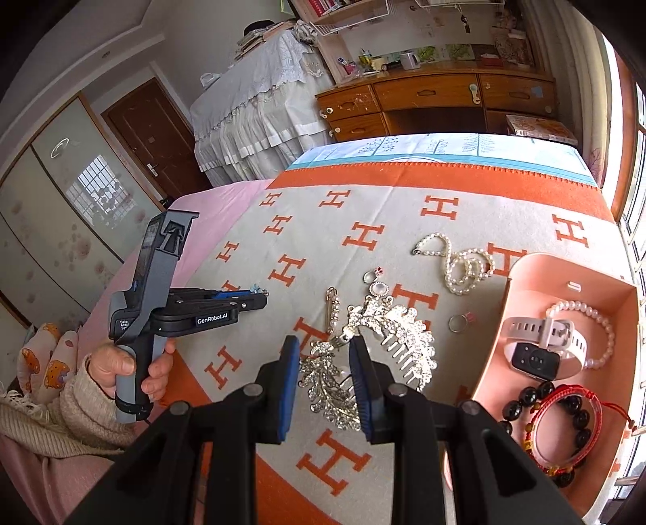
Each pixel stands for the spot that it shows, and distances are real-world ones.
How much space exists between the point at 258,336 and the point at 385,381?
8.46 inches

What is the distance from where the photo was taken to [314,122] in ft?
4.00

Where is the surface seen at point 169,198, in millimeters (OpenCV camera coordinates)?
(-1932, -990, 2535)

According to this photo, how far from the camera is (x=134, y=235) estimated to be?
2.05m

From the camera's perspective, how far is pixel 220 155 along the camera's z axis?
68.91 inches

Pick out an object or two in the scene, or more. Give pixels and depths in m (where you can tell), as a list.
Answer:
- watch (545, 343)
- silver hair comb (418, 342): 0.121 m
- orange box (565, 267)

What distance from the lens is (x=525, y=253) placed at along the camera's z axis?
0.19 meters

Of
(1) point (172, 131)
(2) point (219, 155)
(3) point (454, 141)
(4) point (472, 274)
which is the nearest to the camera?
(4) point (472, 274)

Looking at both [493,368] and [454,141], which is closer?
[493,368]

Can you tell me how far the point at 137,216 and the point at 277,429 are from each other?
2.88m

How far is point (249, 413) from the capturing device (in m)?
0.07

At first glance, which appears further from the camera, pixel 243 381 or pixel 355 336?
pixel 243 381

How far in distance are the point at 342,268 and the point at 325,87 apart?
4.772 ft

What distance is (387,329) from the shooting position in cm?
11.9

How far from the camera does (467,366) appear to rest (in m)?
0.16

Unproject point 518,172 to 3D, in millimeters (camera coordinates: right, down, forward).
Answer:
(281, -153, 250)

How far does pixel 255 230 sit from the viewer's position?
0.43 meters

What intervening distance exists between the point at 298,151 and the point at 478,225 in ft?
4.49
